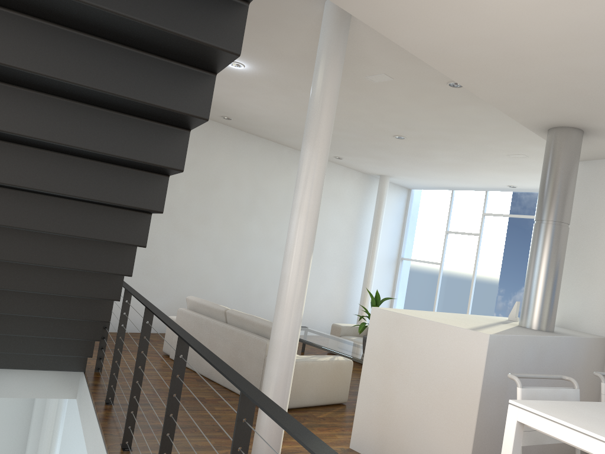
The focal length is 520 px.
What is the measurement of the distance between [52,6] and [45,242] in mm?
1339

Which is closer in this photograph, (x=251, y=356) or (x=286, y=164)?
(x=251, y=356)

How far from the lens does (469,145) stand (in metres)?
5.12

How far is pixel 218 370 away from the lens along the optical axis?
5.07 ft

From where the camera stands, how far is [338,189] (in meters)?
7.34

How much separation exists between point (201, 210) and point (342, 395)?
2.81 metres

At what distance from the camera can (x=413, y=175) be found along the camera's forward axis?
722 cm

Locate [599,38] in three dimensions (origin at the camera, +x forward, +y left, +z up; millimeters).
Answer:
(2239, -1269, 865)

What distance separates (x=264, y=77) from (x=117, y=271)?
2.13m

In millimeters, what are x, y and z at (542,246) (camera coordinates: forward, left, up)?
(3462, -1588, -40)

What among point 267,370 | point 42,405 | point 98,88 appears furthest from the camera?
point 42,405

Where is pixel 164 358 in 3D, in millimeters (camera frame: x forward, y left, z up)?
(4555, 1200, -1024)

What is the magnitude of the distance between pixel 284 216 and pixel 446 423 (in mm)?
4328

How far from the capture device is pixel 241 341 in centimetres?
388

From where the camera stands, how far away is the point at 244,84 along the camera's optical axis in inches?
172

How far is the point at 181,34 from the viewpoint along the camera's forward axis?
1.54m

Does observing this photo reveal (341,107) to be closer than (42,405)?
Yes

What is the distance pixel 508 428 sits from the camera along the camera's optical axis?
1.67 m

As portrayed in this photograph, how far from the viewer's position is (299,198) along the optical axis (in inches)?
105

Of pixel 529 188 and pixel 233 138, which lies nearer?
pixel 233 138

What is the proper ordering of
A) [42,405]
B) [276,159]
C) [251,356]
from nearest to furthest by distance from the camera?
1. [251,356]
2. [42,405]
3. [276,159]

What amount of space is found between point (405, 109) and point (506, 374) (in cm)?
240

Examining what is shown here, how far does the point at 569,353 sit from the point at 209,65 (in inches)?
113
